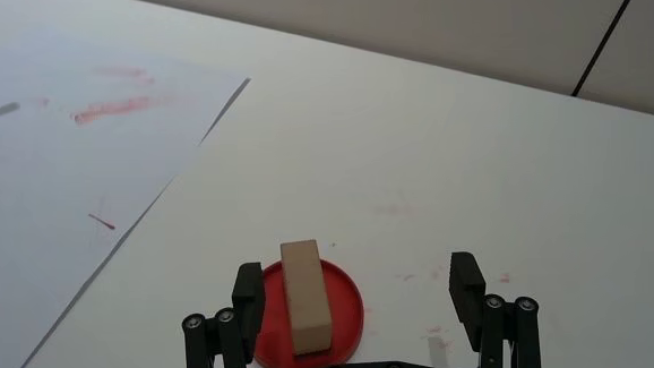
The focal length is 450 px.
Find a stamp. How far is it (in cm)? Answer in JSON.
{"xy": [303, 296], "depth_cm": 20.1}
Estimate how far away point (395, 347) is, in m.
0.230
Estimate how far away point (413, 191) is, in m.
0.313
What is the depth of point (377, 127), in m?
0.359
